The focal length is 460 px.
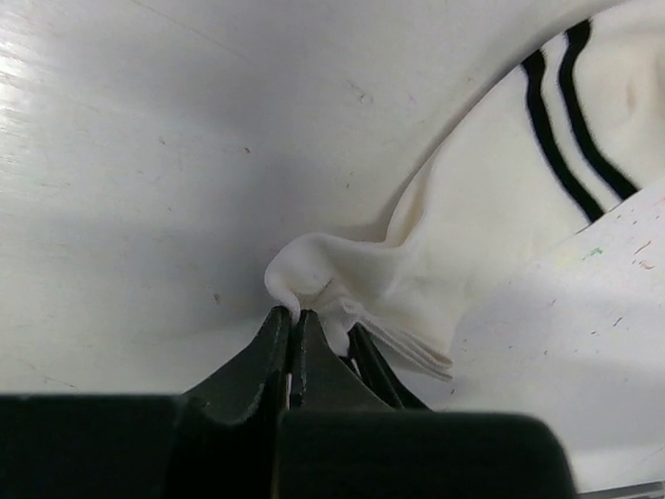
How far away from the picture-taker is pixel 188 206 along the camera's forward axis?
130 mm

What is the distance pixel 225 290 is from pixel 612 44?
14.6cm

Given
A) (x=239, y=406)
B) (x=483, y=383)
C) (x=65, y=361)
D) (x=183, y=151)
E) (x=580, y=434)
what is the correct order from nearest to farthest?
(x=239, y=406), (x=183, y=151), (x=65, y=361), (x=483, y=383), (x=580, y=434)

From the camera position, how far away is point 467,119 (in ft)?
0.48

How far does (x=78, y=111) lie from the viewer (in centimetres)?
10.7

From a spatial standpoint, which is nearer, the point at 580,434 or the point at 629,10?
the point at 629,10

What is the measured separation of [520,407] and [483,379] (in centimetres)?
5.4

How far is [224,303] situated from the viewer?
15.3cm

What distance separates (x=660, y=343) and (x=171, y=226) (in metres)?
0.31

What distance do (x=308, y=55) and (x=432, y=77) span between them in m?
0.04

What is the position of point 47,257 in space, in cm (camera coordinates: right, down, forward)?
(-7.8, 0.2, 12.3)

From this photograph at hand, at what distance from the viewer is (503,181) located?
0.544 ft

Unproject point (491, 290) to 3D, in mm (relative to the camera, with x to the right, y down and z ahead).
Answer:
(67, 17, 198)

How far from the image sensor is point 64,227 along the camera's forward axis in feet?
0.40

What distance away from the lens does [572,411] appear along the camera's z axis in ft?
0.99

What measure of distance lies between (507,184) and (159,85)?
120mm

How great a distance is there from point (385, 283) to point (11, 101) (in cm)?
12.1

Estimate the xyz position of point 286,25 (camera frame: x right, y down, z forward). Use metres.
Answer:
(-0.011, -0.055, 0.114)

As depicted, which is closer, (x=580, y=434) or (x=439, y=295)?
(x=439, y=295)

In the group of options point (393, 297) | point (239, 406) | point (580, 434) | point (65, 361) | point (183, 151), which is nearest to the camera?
point (239, 406)

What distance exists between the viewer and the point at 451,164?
0.15 meters

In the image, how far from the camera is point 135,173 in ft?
0.39

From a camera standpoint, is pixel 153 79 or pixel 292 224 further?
pixel 292 224
